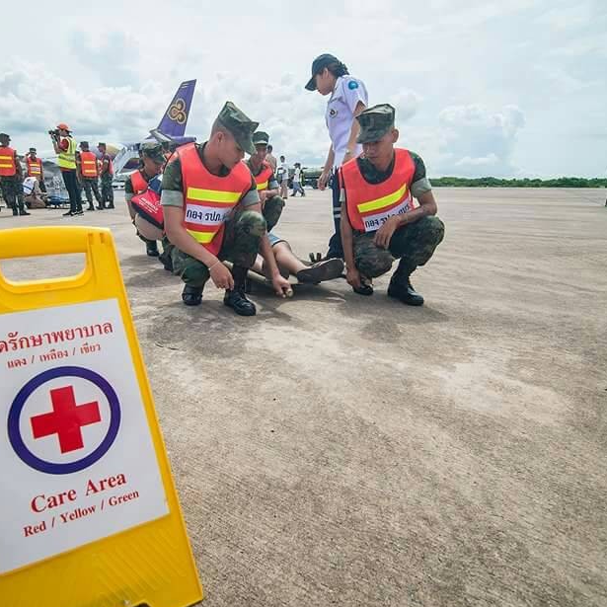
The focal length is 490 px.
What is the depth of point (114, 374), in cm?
126.3
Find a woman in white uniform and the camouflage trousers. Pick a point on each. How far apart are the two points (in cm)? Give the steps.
Woman in white uniform: at (338, 126), depth ≈ 350.5 cm
Camouflage trousers: at (399, 248), depth ≈ 306.6 cm
Offset across the image ≈ 98.5 cm
Depth offset = 350.5 - 306.6 = 43.9 cm
Distance = √(offset across the image² + depth offset²) = √(98.5² + 43.9²) = 107.8 cm
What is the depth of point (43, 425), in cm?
120.5
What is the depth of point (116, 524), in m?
1.213
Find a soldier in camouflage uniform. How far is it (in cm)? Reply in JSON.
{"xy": [234, 222], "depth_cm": 292.2}
